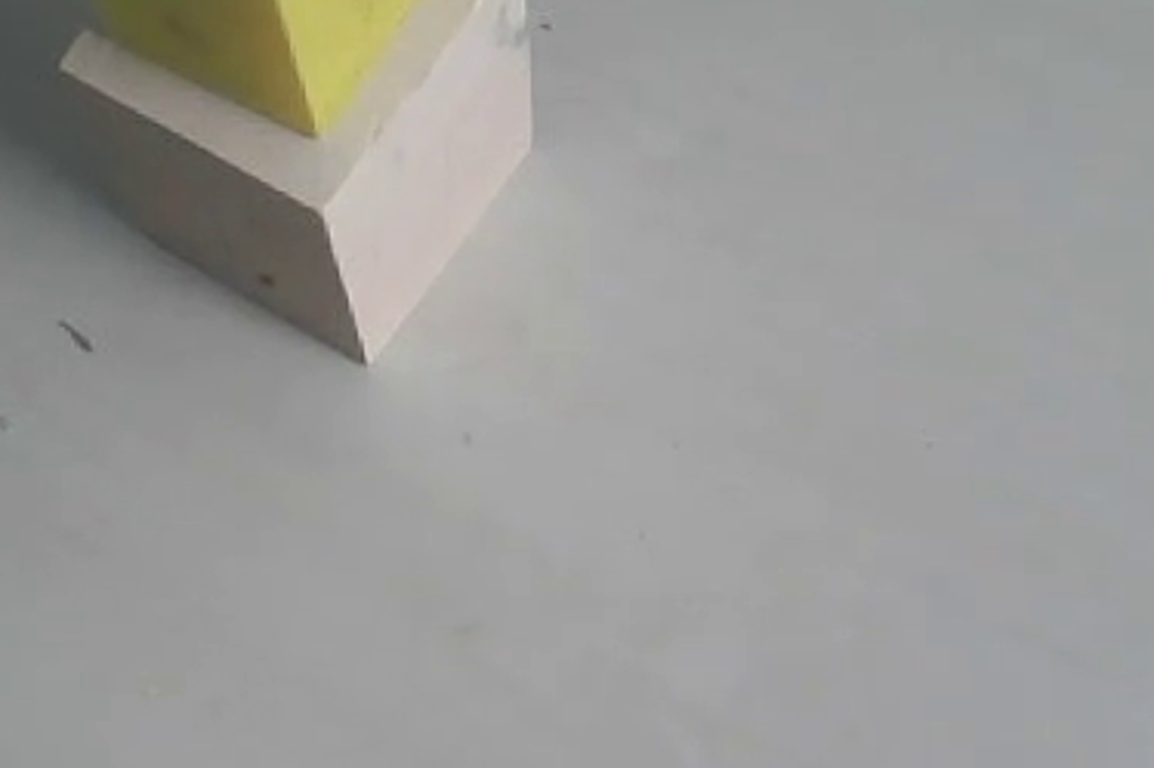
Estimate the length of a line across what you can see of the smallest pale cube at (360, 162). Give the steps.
Physical size ≈ 11.0 cm
Endpoints: (135, 222), (529, 117)
Apparent size = √((529 − 135)² + (222 − 117)²) = 408 px
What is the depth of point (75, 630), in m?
0.402
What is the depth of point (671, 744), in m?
0.373
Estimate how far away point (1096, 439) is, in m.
0.381
